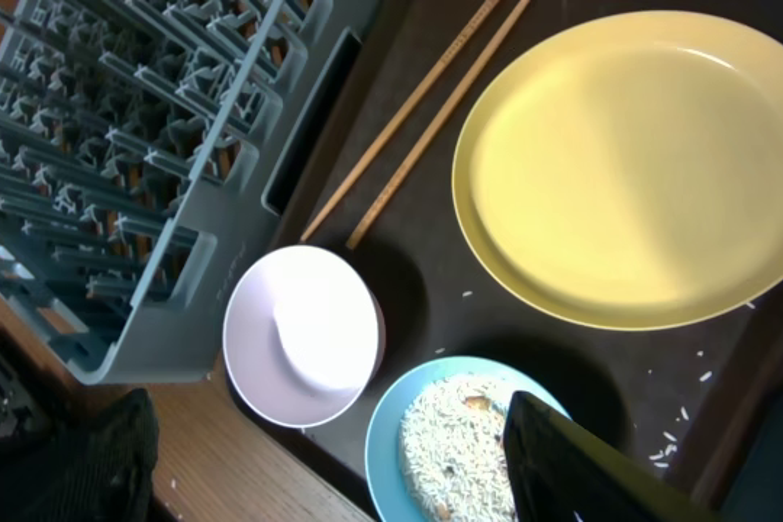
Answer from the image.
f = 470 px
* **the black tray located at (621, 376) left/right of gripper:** Right
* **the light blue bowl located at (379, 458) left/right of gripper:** Right
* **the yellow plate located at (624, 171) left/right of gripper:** Right
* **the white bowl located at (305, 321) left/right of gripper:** Left
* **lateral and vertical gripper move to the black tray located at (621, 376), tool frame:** Right: 6.6 inches, down: 3.9 inches
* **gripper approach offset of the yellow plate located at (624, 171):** 8.0 inches
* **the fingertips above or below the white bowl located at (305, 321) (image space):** Below
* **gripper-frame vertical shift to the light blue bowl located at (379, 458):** Down: 6.3 inches
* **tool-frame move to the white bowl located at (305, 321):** Left: 0.7 inches, down: 4.8 inches, forward: 9.3 inches
